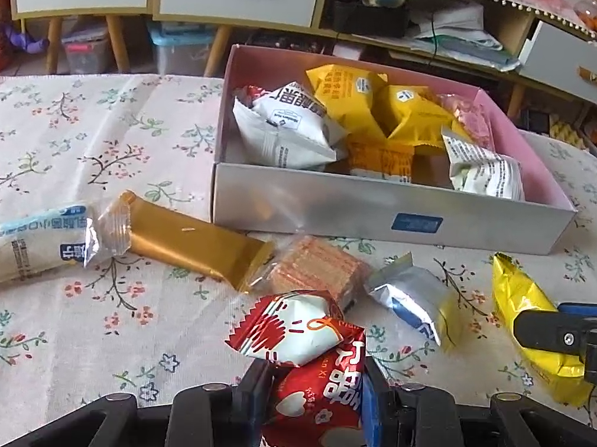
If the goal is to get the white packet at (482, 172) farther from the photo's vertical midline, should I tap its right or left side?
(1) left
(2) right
(1) left
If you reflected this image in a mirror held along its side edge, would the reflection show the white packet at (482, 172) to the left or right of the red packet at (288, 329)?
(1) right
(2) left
(2) left
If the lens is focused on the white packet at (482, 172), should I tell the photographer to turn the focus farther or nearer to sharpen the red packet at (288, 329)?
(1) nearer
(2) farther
(1) nearer
